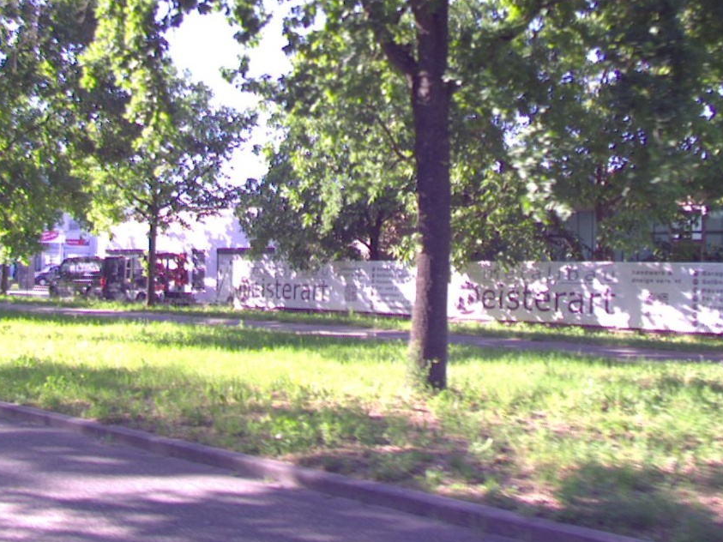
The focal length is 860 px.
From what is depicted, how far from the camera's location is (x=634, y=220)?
23.2 m

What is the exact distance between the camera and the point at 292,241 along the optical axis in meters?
26.8

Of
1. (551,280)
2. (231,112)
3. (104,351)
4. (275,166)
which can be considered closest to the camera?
(104,351)

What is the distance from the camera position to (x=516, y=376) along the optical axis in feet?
34.0

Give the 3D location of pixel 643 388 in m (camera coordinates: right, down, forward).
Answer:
(3.06, 1.24, 9.47)

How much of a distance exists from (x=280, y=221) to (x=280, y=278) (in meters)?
2.10

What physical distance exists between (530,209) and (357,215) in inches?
699

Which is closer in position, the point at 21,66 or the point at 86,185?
the point at 21,66

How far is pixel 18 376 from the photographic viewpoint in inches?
415

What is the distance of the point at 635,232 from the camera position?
786 inches

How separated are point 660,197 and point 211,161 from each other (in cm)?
2389

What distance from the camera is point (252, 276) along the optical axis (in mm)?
30467

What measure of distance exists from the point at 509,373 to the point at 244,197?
1895 cm

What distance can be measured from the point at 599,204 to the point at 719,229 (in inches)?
146

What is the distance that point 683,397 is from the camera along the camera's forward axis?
9.19 metres

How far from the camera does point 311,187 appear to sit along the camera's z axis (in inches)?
1040

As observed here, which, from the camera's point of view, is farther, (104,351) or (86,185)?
(86,185)

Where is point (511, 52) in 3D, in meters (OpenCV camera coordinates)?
(1.52, -2.16, 8.68)

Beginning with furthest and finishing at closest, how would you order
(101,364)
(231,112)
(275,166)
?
(231,112) > (275,166) > (101,364)

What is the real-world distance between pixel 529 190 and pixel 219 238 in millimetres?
32404

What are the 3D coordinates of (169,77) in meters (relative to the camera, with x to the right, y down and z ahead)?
(-2.59, -2.54, 11.36)

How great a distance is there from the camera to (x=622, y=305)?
2117 centimetres

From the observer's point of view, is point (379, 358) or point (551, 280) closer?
point (379, 358)
